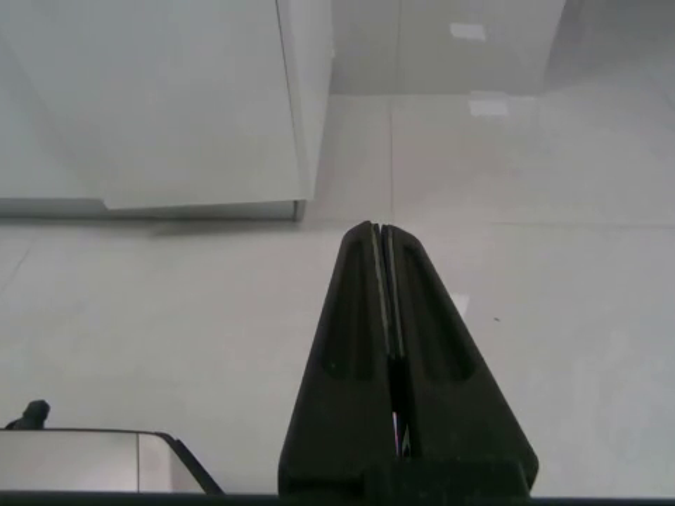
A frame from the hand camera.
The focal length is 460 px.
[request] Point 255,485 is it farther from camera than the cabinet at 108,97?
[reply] No.
